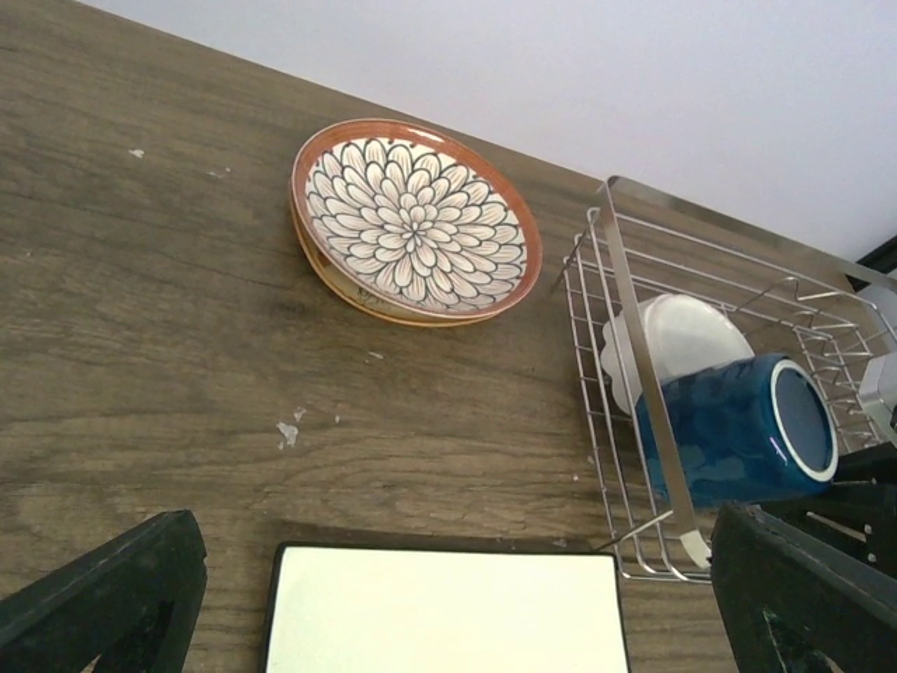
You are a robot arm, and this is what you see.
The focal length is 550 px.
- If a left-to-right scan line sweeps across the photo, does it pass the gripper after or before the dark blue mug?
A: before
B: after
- A
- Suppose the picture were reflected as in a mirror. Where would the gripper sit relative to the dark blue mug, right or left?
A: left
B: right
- B
